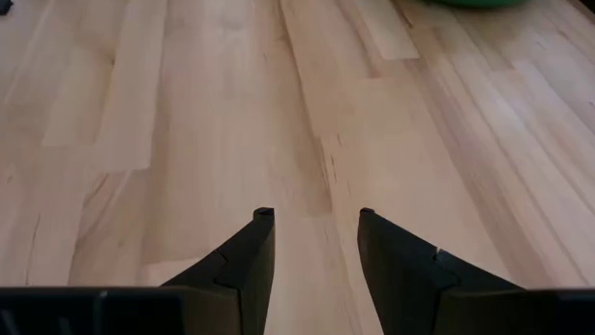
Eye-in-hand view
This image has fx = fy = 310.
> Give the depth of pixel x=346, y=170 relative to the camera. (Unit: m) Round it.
0.26 metres.
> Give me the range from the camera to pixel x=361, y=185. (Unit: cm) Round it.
25 centimetres.
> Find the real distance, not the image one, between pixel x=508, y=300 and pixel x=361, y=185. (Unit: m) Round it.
0.21 metres.
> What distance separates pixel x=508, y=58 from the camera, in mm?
344 millimetres.
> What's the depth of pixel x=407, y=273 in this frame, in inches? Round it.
3 inches.
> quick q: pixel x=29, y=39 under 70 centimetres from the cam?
Yes.
